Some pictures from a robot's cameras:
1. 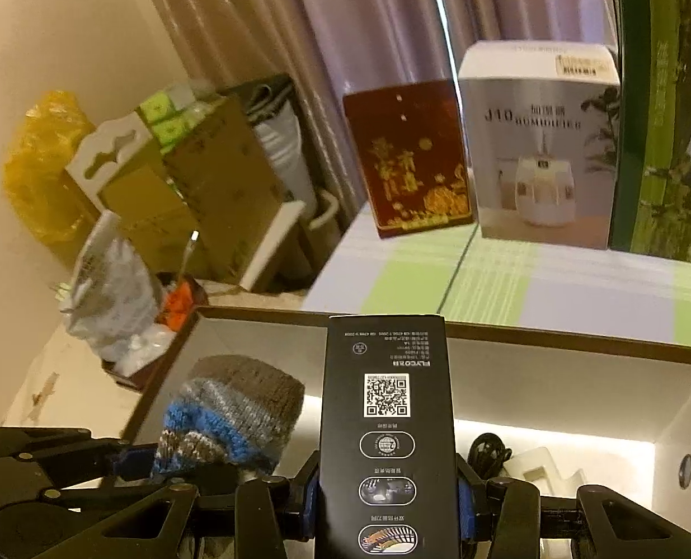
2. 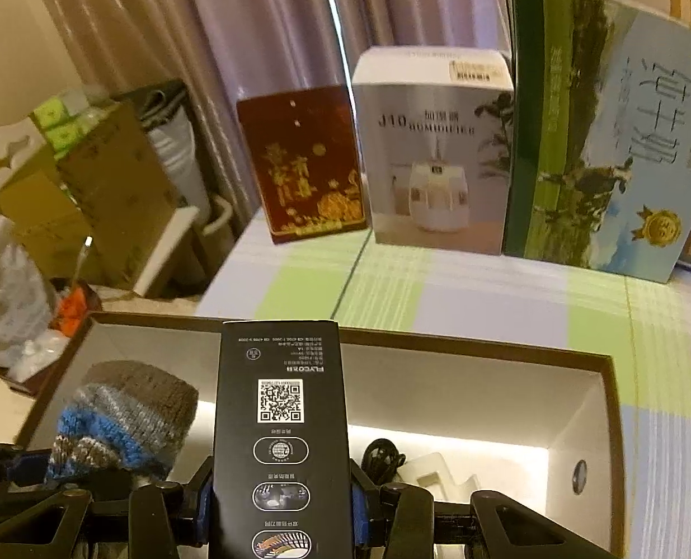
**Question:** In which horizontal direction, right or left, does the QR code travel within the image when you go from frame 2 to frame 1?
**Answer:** right

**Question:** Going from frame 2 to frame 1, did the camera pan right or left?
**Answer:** left

